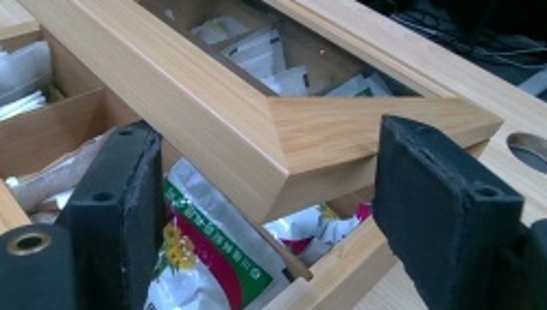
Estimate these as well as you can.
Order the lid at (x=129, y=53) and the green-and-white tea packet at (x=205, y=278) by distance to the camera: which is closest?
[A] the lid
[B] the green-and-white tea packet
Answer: A
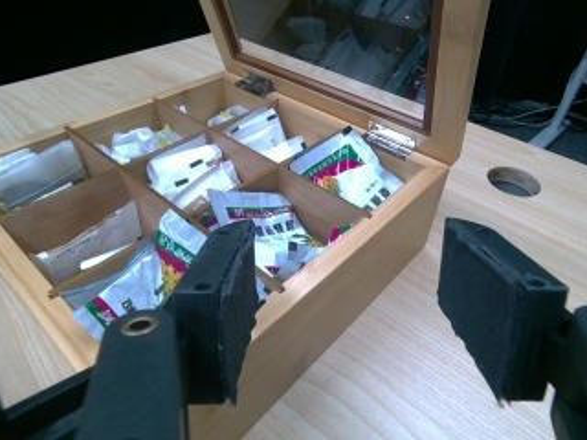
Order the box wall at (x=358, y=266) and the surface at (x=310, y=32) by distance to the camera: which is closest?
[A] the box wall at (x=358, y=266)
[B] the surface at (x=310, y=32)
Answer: A
